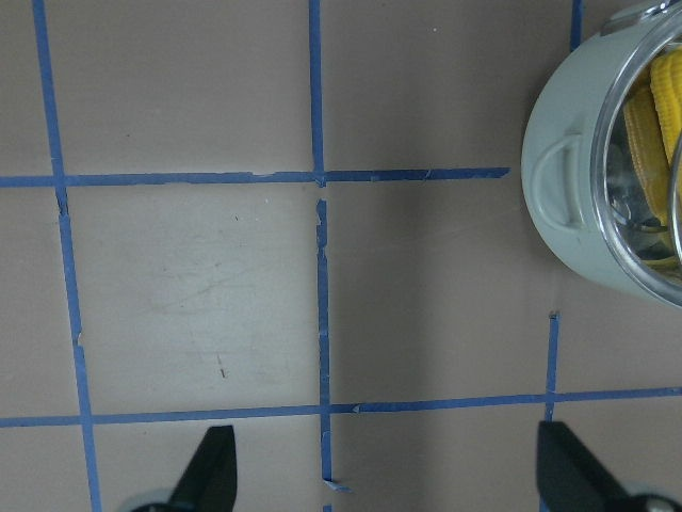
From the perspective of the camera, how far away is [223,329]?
0.487 m

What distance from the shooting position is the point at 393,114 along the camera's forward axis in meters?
0.460

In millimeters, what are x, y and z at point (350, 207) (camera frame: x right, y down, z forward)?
(4, -46, 473)

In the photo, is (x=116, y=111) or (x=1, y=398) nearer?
(x=116, y=111)

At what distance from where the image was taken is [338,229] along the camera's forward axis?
47.6 cm

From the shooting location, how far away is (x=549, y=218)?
0.403 meters

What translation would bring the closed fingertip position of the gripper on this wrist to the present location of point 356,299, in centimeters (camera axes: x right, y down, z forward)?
(-0.1, -1.4, 33.0)

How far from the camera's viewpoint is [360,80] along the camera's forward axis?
0.452m

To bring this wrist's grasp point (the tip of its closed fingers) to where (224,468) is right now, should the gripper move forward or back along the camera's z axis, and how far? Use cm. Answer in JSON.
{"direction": "back", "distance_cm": 2.9}

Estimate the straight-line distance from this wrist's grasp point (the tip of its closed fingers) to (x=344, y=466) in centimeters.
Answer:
40.0

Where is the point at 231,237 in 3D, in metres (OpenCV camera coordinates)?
(-0.109, -0.017, 0.471)

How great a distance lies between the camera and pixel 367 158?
0.465 meters

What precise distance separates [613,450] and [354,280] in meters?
0.350

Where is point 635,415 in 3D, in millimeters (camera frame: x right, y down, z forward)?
(317, 176, 538)

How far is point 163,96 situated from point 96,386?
0.290 metres

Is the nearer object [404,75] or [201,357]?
[404,75]

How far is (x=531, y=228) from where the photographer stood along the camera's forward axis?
489 mm

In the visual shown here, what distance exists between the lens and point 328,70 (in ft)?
1.471

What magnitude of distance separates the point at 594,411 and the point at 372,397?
9.58 inches

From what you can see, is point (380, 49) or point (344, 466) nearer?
point (380, 49)

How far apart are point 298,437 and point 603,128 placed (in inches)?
15.74

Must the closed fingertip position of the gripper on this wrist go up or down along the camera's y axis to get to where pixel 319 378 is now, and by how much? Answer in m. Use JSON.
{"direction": "down", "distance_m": 0.067}

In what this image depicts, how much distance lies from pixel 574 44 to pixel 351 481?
1.613 ft

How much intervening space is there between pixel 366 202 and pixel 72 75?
28.5 cm

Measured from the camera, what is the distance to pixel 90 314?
18.71 inches
